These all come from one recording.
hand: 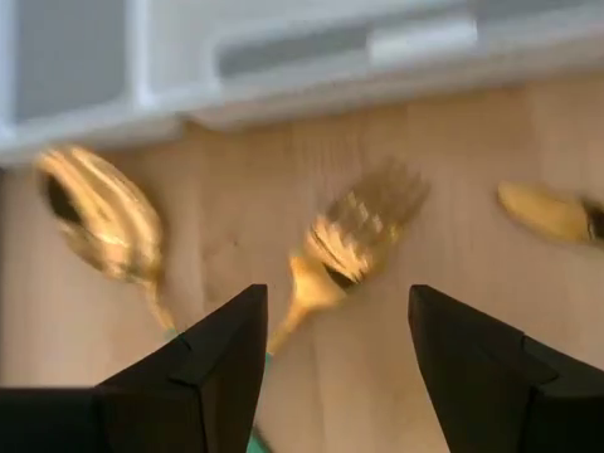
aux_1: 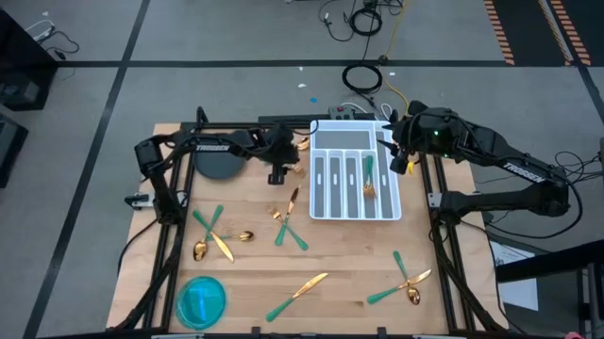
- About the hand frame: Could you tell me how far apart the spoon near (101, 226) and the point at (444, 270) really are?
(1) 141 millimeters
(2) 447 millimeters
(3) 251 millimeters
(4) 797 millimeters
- (1) 141 millimeters
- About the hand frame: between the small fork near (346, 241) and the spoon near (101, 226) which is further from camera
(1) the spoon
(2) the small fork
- (1) the spoon
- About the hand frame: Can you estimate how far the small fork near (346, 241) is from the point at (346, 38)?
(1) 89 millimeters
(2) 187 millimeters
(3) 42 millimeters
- (1) 89 millimeters
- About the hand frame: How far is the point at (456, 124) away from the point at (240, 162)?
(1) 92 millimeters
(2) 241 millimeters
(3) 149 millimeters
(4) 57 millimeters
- (1) 92 millimeters
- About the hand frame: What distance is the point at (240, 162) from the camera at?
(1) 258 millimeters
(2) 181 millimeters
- (2) 181 millimeters
